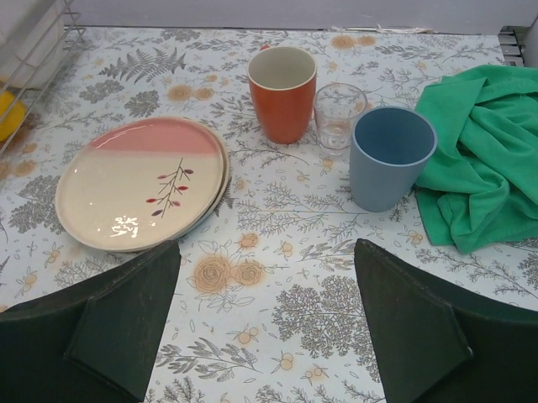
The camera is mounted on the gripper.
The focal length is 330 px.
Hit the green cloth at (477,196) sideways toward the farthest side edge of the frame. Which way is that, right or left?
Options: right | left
left
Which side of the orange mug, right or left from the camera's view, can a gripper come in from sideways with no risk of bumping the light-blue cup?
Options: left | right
left
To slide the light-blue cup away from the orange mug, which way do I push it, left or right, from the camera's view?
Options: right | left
right
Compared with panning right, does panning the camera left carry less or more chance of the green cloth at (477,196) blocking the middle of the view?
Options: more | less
less
